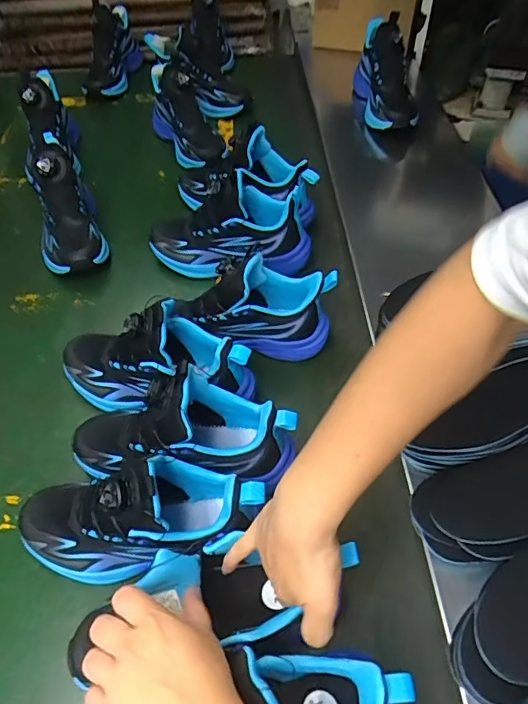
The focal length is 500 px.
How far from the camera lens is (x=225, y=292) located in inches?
21.25

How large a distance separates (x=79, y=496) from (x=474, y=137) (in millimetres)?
1124

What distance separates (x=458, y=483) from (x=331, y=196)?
0.480 meters

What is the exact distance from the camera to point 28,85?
0.802m

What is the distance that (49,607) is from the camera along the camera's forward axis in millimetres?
459

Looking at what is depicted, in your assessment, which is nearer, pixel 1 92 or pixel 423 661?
pixel 423 661

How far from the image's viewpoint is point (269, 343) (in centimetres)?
59.5

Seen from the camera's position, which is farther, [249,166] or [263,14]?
[263,14]

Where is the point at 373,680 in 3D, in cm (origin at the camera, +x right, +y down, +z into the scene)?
(7.1, 21.4, 32.6)

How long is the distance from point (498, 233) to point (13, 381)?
1.870 feet

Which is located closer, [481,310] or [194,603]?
[481,310]

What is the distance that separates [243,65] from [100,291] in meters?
0.656

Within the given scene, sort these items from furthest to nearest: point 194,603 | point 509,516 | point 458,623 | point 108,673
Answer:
point 509,516 > point 458,623 > point 194,603 > point 108,673

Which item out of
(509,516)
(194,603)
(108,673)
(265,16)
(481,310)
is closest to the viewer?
(481,310)

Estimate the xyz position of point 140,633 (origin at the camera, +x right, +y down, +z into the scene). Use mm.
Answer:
(-77, 175, 311)

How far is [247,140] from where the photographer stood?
684 millimetres

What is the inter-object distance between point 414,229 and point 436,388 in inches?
56.28

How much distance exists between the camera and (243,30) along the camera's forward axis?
44.72 inches

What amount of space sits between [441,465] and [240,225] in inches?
14.32

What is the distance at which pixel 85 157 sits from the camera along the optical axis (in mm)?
1025

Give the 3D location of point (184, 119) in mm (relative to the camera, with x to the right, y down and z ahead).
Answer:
(-132, -386, 828)

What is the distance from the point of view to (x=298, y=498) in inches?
12.48

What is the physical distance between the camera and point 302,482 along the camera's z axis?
12.38 inches
